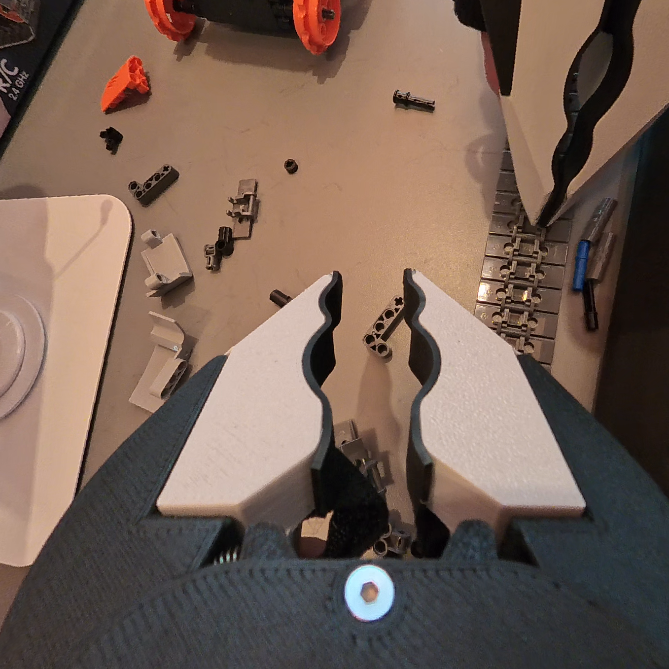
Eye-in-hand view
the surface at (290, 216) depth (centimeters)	24
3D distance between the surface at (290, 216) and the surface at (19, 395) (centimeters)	20
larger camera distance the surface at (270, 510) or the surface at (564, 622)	surface at (270, 510)
